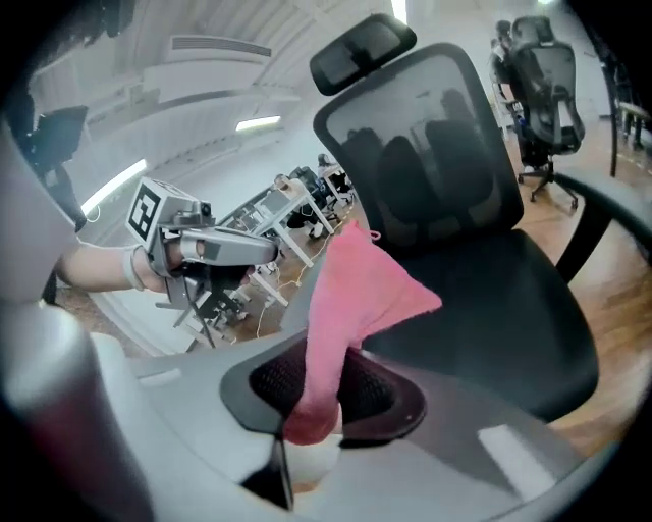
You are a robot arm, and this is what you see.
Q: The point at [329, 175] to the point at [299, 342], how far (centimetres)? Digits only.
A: 312.7
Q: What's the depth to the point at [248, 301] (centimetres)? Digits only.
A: 219.0
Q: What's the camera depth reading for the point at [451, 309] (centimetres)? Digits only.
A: 26.4
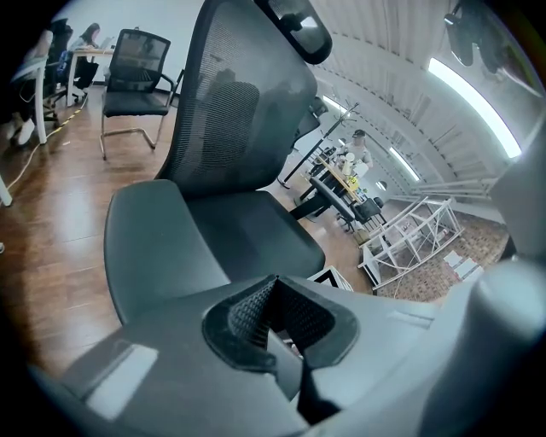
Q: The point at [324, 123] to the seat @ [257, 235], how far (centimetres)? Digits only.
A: 448.6
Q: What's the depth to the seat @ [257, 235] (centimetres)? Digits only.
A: 40.7
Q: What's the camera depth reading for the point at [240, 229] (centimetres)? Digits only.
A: 38.5
